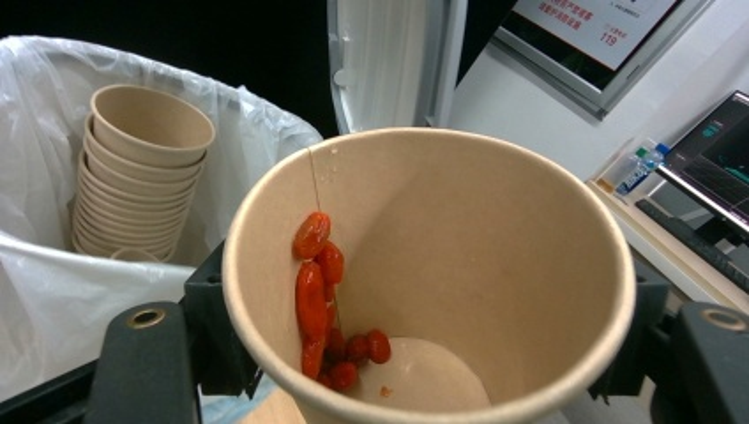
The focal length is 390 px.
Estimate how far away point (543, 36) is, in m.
1.387
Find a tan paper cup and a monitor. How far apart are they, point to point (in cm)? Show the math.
Tan paper cup: pixel (490, 274), depth ~ 11.3 cm
Monitor: pixel (705, 165), depth ~ 137.9 cm
Difference in the image plane ~ 118.4 cm
Depth difference = 137.9 - 11.3 = 126.6 cm
Total distance = sqrt(difference in the image plane**2 + depth difference**2) = sqrt(118.4**2 + 126.6**2) = 173.3 cm
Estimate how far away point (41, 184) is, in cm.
24.9
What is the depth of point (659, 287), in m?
0.068
